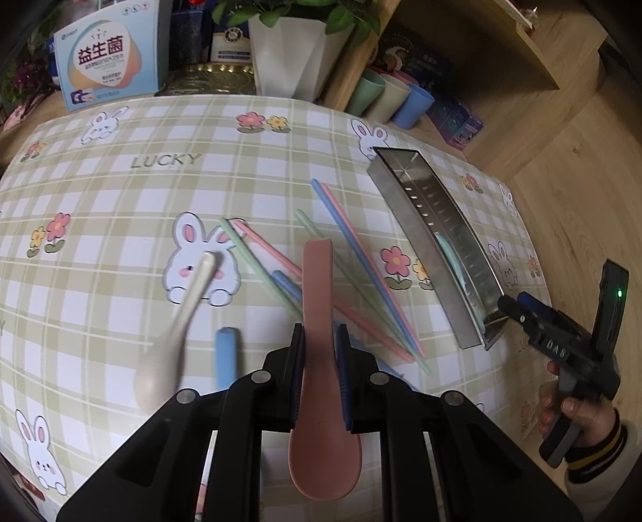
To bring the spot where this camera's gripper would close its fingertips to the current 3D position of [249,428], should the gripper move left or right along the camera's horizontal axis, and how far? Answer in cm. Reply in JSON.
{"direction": "left", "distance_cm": 1.9}

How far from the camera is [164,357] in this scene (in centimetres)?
16.3

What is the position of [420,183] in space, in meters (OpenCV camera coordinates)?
(0.158, -0.130, 0.346)

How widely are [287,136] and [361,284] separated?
0.757ft

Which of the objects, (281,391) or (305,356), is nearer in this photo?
(281,391)

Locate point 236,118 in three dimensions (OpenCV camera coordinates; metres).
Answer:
(-0.122, -0.221, 0.305)

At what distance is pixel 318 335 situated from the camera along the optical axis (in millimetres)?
118

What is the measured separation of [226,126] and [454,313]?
38.4 centimetres

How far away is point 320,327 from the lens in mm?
119

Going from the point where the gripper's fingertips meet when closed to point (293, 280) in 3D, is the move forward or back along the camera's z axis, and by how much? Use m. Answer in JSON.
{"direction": "forward", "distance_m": 0.099}

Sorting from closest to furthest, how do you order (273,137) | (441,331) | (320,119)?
(441,331)
(273,137)
(320,119)

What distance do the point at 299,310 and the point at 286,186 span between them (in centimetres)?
14.5

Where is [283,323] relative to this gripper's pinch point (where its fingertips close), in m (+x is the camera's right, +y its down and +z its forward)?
(-0.030, 0.014, 0.079)

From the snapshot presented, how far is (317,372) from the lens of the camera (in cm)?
11.4

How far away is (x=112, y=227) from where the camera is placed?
188 mm

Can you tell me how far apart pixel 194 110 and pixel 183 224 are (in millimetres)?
220

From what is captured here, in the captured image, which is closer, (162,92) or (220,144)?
(220,144)

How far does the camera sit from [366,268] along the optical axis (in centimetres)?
25.8

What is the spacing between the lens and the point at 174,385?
0.516 ft

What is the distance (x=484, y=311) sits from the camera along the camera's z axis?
0.942 ft

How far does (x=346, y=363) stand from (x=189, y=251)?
0.599 ft

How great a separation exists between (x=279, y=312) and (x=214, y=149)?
219mm

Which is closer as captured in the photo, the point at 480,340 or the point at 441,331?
the point at 480,340

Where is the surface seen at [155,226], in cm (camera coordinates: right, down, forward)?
(-16.3, -4.1, 20.5)

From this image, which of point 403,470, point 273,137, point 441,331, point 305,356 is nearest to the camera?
point 403,470

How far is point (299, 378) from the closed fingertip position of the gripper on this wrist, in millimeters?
42

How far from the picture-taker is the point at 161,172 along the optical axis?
9.10 inches
